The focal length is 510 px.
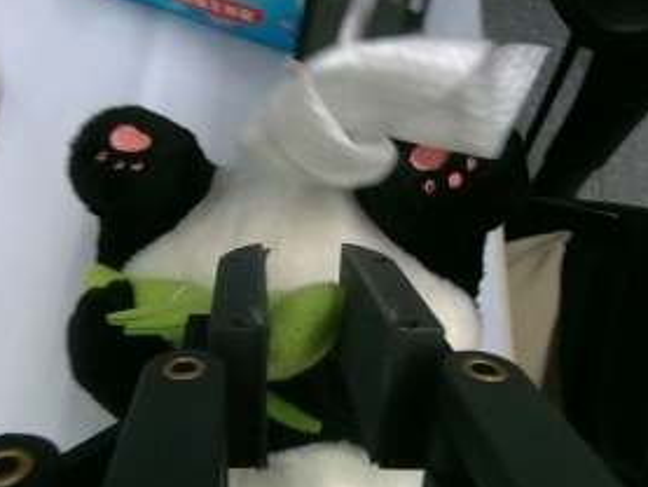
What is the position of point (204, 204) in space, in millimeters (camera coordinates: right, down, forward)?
(-42, -13, 174)

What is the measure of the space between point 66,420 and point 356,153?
194 millimetres

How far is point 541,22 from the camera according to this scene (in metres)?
1.311

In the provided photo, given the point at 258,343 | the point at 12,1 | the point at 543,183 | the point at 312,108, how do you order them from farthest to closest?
the point at 543,183, the point at 12,1, the point at 312,108, the point at 258,343

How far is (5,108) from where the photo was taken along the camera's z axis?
0.934 feet

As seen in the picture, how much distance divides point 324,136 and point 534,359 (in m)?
0.324

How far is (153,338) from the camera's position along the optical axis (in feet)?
0.499

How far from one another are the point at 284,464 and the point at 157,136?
11.0 centimetres

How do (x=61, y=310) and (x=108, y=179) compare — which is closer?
(x=108, y=179)

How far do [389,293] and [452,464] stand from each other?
0.028 meters

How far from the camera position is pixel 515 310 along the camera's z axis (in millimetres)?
404

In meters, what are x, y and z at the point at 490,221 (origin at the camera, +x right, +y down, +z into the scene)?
(0.053, -0.007, 0.175)

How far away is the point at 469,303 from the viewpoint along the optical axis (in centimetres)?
17.7

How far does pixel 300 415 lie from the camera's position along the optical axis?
14.0 cm

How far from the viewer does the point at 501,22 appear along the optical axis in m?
1.296

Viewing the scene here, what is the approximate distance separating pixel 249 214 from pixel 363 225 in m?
0.037

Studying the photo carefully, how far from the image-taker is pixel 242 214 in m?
0.165

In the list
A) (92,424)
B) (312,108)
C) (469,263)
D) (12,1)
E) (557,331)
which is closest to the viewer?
(312,108)

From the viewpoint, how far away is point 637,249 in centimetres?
43.5

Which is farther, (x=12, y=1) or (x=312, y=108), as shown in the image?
(x=12, y=1)

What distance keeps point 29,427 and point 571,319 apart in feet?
1.212

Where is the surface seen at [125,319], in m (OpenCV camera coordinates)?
(-0.061, 0.023, 0.149)

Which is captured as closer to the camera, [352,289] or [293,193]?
[352,289]
